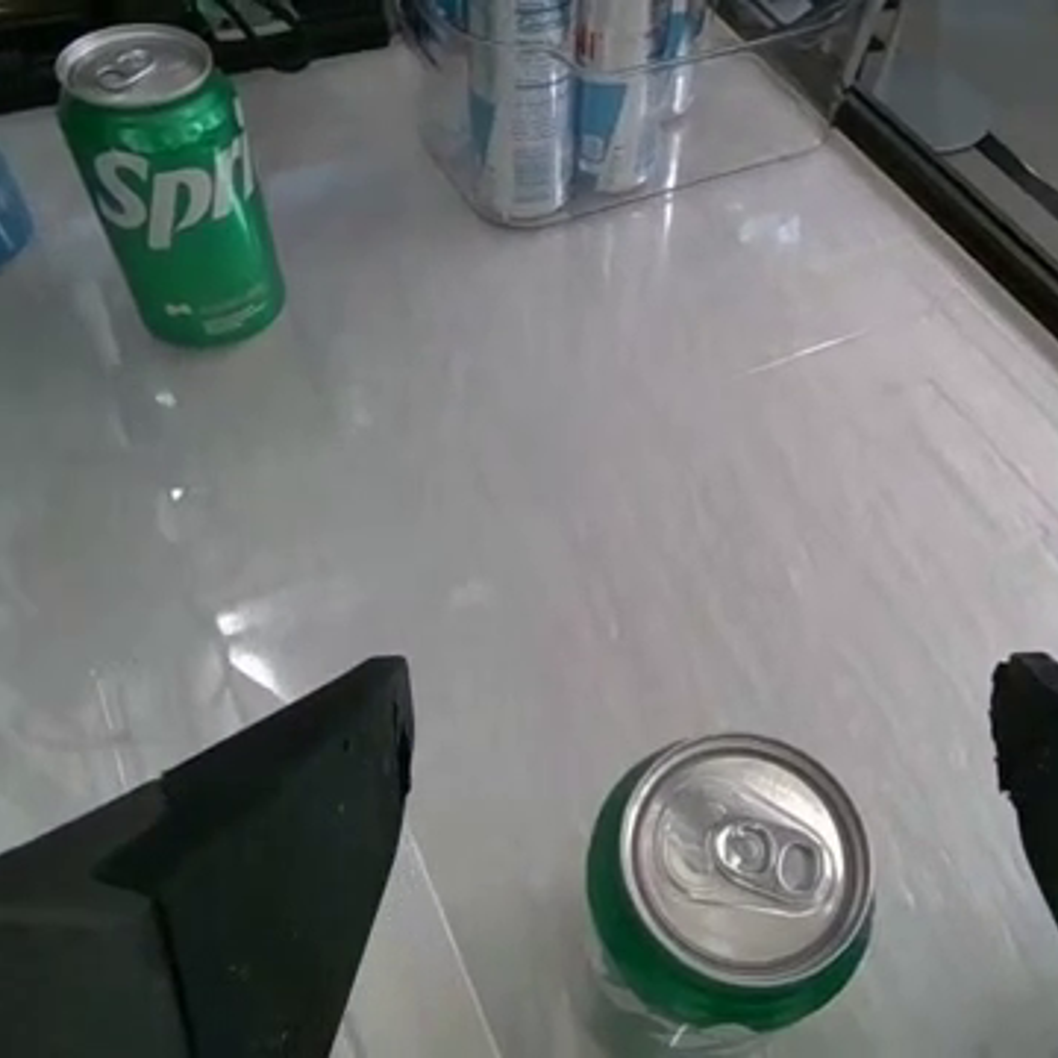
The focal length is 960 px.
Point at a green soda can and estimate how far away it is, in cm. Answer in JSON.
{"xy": [730, 847], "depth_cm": 20.5}
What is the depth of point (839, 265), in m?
0.516
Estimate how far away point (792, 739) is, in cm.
35.3
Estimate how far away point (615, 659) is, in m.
0.366
